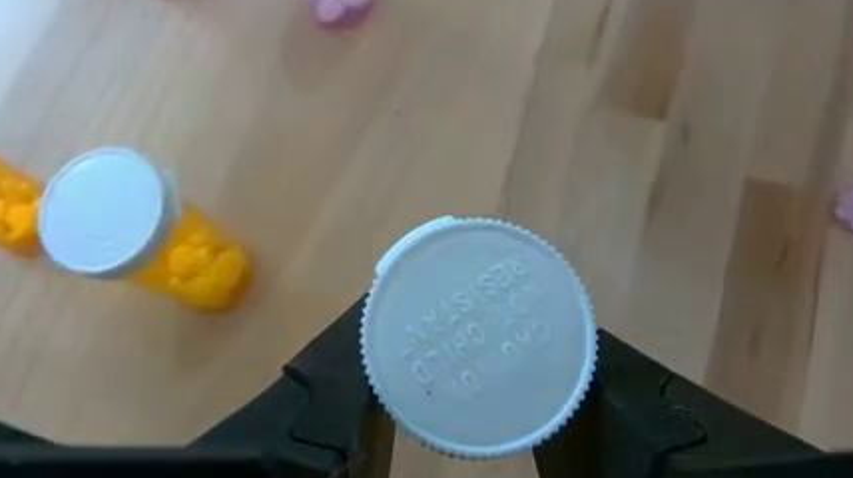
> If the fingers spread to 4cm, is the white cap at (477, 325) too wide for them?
Nope
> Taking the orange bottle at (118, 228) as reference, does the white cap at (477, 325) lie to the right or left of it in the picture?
Right
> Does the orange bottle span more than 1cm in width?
Yep
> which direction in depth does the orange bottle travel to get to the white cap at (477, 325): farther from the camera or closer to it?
Closer
